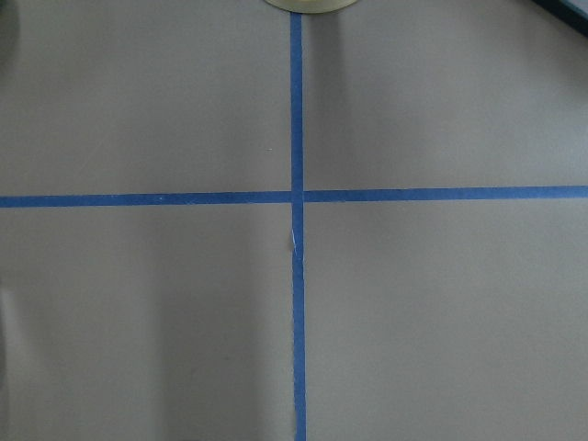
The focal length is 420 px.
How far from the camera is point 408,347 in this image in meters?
0.358

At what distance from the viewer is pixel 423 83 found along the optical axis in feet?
1.178

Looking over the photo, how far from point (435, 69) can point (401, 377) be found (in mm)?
262

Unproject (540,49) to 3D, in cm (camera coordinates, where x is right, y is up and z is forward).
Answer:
(20.6, 14.3, 35.5)

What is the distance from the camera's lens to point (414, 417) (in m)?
0.358

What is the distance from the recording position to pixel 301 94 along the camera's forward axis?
36.3cm

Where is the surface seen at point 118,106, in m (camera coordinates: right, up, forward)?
(-0.153, 0.098, 0.370)

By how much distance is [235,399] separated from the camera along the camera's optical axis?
364 mm

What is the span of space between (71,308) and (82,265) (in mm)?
38

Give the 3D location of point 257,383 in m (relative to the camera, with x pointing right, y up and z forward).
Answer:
(-0.032, -0.141, 0.363)

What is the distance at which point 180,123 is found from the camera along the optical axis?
36.7 cm

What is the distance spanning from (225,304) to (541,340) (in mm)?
267

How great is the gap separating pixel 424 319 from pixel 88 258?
294 millimetres

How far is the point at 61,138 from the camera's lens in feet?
1.219

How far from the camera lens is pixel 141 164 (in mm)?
369

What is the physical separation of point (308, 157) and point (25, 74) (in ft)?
0.854

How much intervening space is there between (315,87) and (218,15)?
106mm

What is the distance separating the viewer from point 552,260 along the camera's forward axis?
0.354 meters
